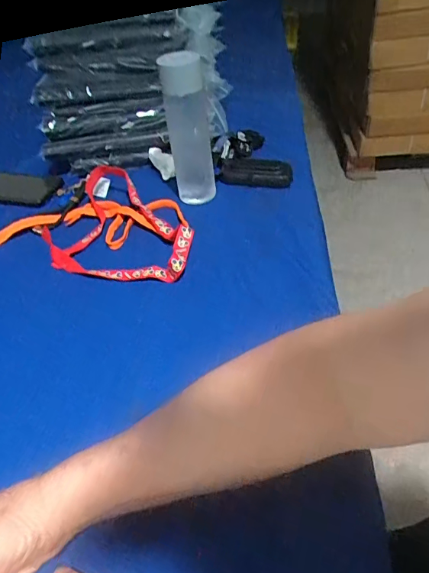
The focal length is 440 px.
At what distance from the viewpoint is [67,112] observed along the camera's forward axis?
0.734 meters

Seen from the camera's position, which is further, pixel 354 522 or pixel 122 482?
pixel 354 522

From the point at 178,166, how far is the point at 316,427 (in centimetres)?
46.5

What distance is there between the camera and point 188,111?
0.577 meters

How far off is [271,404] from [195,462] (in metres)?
0.069

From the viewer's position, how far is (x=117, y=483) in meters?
0.300

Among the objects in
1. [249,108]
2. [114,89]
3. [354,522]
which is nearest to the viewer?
[354,522]

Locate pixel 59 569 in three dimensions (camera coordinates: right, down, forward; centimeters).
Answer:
(-11.4, 20.8, 32.6)

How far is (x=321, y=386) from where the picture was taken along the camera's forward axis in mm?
281

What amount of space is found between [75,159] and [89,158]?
2.4cm

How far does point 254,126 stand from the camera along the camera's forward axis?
1001mm

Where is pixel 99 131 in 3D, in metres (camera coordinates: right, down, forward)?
(-0.195, -0.262, 0.750)

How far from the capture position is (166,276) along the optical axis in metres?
0.553

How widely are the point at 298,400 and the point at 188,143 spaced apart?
43.8cm

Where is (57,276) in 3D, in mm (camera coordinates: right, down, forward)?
(-205, -12, 580)

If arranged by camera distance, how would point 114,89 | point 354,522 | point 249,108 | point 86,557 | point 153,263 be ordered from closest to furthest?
point 86,557 < point 354,522 < point 153,263 < point 114,89 < point 249,108

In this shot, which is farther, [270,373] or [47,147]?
[47,147]

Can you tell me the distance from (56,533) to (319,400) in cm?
19.4

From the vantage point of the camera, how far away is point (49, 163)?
742mm

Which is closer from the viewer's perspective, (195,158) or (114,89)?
(195,158)

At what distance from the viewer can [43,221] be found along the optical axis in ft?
2.134

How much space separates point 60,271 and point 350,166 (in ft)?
6.558

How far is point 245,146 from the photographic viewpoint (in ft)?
2.501
